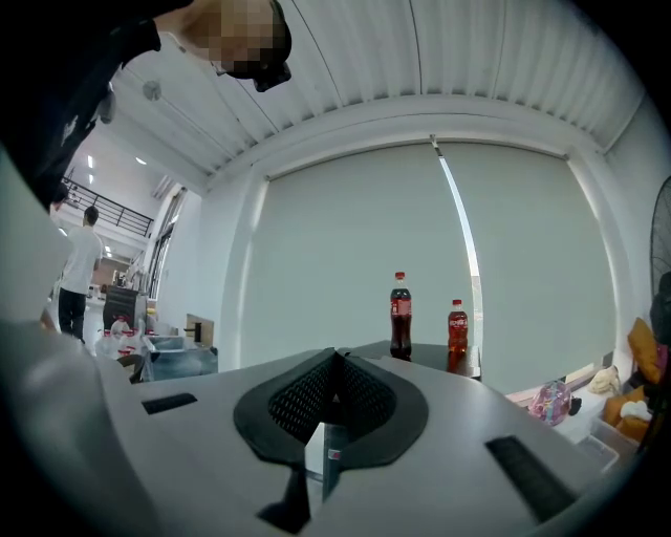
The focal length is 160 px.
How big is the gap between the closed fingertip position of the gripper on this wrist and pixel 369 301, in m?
0.844

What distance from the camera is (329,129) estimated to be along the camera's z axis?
1.126 m

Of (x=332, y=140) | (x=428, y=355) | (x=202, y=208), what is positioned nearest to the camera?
(x=428, y=355)

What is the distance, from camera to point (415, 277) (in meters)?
0.858

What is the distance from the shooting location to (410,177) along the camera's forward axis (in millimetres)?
1005

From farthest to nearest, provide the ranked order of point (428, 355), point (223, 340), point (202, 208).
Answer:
1. point (202, 208)
2. point (223, 340)
3. point (428, 355)

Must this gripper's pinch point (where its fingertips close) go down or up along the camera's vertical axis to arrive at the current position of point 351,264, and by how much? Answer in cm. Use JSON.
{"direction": "up", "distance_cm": 8.6}

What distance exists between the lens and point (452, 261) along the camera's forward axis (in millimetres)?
803

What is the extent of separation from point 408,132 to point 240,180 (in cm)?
172.3

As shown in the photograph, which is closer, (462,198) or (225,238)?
(462,198)

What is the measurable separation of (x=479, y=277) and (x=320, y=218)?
1136 millimetres

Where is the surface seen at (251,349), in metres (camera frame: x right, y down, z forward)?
(-0.708, 0.654, 1.120)

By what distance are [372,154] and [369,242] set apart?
840mm

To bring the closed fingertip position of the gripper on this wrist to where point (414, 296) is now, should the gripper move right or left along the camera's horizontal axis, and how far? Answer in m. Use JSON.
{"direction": "right", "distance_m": 0.445}

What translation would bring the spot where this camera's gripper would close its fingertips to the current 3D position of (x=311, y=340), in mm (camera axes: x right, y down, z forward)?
(-160, 408, 871)

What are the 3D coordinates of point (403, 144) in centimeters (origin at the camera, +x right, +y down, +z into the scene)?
(56.1, -107.6, 108.0)

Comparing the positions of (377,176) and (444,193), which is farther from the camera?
(377,176)

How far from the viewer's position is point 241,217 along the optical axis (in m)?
1.268

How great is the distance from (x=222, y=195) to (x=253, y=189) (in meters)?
0.511

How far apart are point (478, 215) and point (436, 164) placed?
1.688 feet

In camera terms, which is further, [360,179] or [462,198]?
[360,179]

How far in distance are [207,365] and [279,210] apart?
4.578ft

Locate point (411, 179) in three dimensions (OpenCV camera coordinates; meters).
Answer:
(0.540, -0.659, 0.998)

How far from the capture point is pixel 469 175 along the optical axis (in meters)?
0.852

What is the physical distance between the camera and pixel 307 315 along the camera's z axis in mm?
1026

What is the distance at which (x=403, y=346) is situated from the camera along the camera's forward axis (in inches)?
15.15

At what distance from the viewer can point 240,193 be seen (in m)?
1.356
